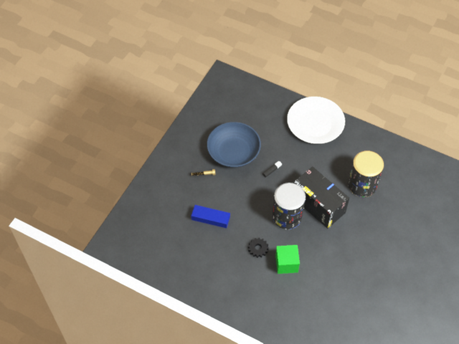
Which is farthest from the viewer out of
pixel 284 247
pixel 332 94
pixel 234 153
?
pixel 332 94

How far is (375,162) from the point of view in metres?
1.96

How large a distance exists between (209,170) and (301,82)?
1.41 m

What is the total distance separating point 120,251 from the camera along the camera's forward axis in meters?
1.95

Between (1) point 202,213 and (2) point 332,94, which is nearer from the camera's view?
(1) point 202,213

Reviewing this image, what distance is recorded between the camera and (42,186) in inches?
122.34

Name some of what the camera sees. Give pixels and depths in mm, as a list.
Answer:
- block (210, 216): 1979 mm
- box (322, 197): 1948 mm

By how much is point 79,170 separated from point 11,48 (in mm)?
716

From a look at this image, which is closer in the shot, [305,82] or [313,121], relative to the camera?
[313,121]

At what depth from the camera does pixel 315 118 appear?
2.16 m

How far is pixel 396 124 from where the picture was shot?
10.722 feet

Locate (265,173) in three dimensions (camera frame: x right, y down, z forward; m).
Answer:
(0.093, 0.005, 2.059)

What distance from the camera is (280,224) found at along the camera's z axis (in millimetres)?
1971

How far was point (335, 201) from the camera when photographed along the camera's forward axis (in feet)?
6.37

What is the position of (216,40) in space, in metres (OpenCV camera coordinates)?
(-0.055, -0.574, 3.501)

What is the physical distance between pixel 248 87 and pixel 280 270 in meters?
0.57

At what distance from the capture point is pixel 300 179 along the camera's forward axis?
1974 mm

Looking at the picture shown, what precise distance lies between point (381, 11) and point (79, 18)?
1348mm
